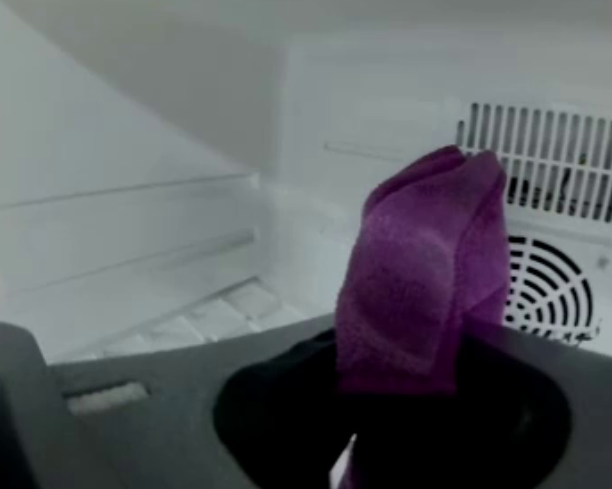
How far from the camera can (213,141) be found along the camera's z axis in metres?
0.165

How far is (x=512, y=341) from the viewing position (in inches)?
2.75

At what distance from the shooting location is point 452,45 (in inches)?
3.24

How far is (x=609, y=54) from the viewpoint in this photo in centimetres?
3.8

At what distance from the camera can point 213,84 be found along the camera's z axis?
148 millimetres

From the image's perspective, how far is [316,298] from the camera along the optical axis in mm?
201

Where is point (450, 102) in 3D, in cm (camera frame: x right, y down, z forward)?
(6.2, -6.3, 9.6)

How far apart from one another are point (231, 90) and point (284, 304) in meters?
0.160

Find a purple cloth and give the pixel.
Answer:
(425, 257)

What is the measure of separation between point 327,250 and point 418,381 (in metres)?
0.111

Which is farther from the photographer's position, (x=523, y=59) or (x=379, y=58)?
(x=379, y=58)

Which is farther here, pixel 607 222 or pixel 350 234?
pixel 350 234

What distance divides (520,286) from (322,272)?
0.123 meters

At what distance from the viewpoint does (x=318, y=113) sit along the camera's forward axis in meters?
0.155

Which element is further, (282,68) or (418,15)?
(282,68)

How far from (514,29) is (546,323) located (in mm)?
126

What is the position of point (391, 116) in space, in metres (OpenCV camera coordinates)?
(0.041, -0.064, 0.120)

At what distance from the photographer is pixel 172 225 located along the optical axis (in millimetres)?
170
